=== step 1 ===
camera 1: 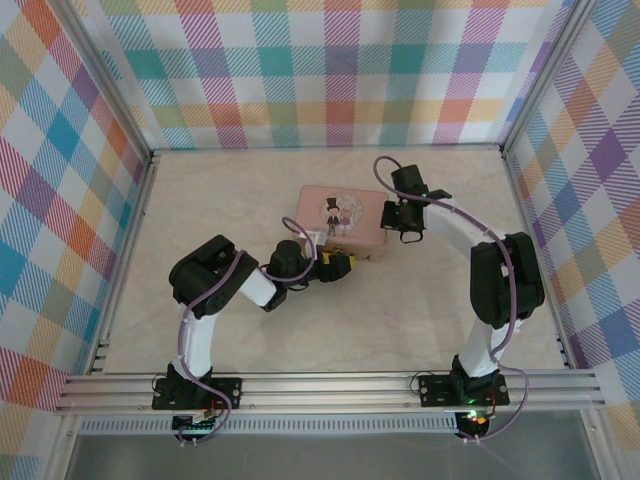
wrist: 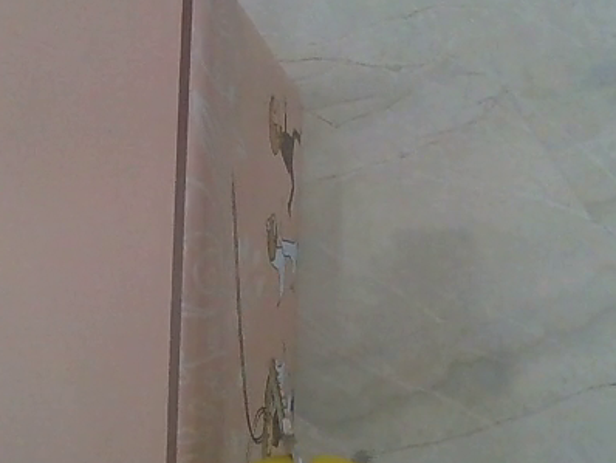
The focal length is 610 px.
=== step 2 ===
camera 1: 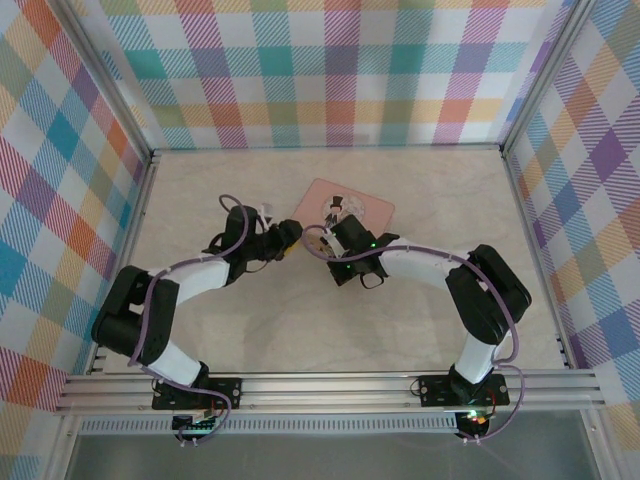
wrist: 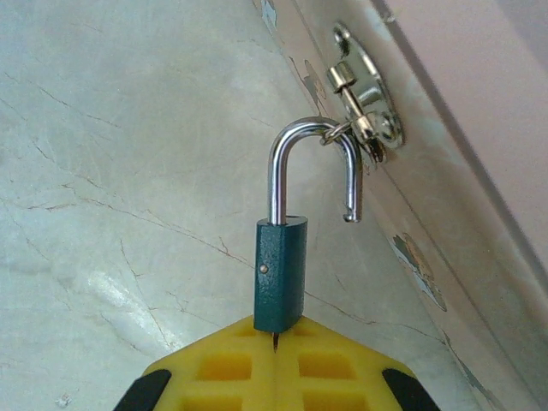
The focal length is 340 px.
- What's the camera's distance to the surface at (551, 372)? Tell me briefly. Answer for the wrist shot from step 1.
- Approximately 15.6 cm.
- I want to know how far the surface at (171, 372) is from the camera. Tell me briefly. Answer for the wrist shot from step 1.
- About 8.7 cm.
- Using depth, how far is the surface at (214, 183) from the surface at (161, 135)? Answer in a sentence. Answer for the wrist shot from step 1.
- That's roughly 1.1 cm.
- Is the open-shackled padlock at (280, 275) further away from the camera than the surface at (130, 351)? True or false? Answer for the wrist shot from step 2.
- false
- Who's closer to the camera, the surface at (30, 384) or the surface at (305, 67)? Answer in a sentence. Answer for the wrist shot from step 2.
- The closer one is the surface at (305, 67).
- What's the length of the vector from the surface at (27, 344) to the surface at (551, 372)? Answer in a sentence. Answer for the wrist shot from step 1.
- I get 12.5 cm.
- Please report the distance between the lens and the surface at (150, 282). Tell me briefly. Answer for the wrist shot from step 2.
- 13.7 cm, roughly.
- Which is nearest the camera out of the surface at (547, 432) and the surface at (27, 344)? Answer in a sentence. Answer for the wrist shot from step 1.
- It looks like the surface at (27, 344) is nearer.
